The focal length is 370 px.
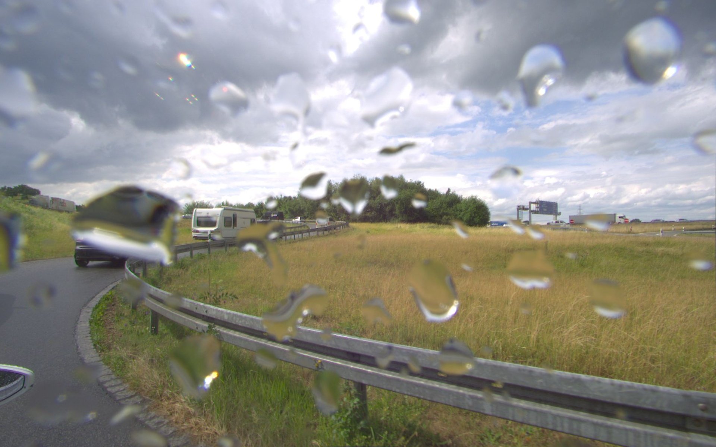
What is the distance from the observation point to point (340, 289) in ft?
31.0

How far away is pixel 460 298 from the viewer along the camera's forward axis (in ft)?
30.2

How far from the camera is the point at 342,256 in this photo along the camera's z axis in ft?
64.9

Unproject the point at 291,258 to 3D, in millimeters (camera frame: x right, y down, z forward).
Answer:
(-3309, 1334, 18135)

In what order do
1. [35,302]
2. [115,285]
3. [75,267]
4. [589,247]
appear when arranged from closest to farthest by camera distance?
[35,302]
[115,285]
[75,267]
[589,247]

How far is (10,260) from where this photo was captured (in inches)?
570

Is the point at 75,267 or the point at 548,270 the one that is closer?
the point at 75,267

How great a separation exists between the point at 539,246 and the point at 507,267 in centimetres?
810

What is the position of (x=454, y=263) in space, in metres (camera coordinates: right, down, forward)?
(5.38, 1.77, 20.41)

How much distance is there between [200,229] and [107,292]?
17.4 metres

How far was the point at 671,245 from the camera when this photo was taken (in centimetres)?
2623

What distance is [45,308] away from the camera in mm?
7000

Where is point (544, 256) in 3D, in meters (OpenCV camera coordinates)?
(11.31, 1.53, 22.29)

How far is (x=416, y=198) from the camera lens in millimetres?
79678

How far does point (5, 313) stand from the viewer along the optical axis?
6.59 m

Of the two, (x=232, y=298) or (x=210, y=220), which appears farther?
(x=210, y=220)

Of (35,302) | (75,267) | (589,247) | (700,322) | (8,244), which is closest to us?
(700,322)

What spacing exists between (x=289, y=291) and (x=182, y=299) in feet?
7.81

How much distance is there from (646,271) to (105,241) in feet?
76.8

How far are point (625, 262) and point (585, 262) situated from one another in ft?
7.56

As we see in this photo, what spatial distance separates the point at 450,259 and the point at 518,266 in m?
3.65

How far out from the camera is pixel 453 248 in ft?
81.9

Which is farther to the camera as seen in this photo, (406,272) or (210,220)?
(210,220)
